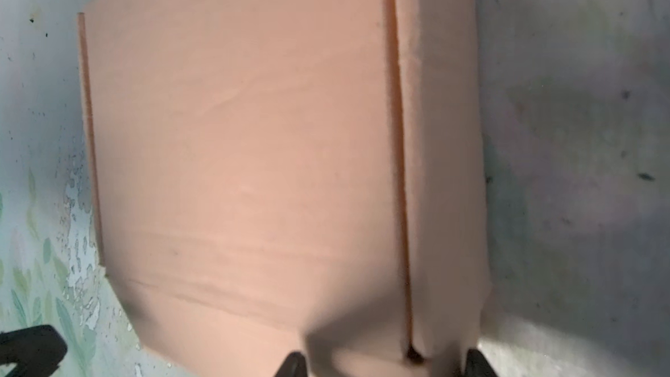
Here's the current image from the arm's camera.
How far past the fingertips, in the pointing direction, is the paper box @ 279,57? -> 32 millimeters or so.
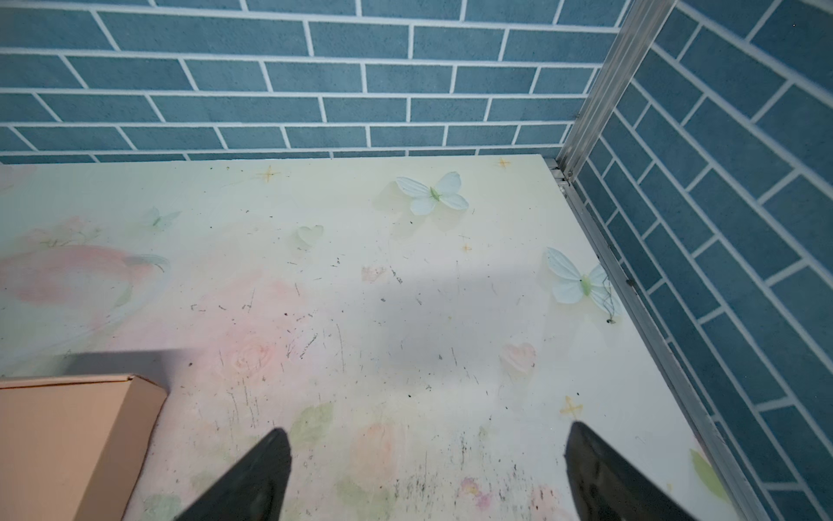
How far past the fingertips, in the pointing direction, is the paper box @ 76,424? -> 93 millimeters or so.
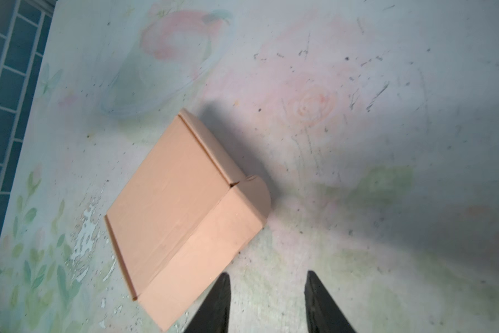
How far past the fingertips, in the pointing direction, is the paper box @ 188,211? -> 78 millimeters or so.
